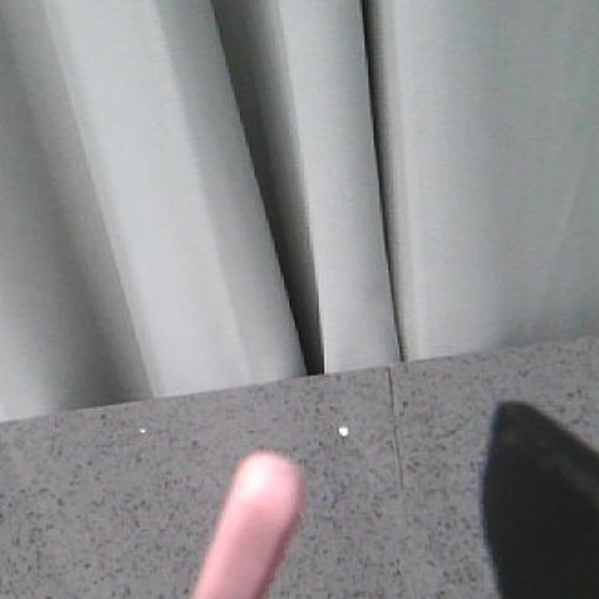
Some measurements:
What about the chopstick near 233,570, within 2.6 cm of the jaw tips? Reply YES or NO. YES
